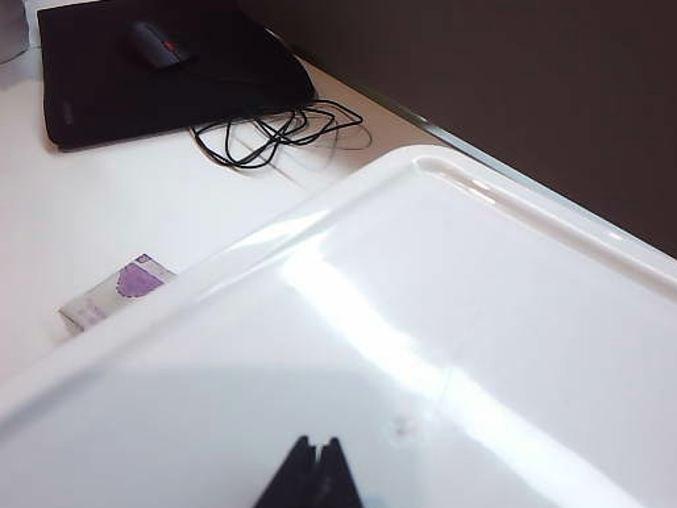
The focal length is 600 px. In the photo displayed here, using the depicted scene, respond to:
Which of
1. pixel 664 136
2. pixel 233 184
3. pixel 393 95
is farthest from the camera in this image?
pixel 393 95

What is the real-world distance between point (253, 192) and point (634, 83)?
346mm

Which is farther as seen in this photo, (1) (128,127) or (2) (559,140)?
(1) (128,127)

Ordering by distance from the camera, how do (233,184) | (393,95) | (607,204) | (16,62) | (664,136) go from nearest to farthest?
(664,136), (607,204), (233,184), (393,95), (16,62)

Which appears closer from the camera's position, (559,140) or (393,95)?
(559,140)

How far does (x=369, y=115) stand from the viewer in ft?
2.264

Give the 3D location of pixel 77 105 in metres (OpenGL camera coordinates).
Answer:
(-0.284, 0.162, -0.669)

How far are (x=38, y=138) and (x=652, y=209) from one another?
61.2 cm

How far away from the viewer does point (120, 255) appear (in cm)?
52.4

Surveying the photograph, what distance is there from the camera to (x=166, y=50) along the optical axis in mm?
726

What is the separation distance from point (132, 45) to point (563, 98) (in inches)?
20.75

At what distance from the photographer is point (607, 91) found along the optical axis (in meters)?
0.450

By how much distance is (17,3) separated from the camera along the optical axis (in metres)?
0.783

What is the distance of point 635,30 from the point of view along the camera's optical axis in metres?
0.411

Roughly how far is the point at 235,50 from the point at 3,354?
1.539 ft

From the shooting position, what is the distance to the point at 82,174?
614 mm

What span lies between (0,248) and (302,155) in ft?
0.936

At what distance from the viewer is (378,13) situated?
624mm

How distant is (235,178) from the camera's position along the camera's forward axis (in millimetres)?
603

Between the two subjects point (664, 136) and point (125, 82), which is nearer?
point (664, 136)

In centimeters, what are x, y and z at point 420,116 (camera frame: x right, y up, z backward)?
(9.0, 15.1, -64.8)

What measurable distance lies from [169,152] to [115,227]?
0.122 metres

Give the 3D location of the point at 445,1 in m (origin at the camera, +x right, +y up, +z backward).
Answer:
(0.099, 0.233, -0.541)
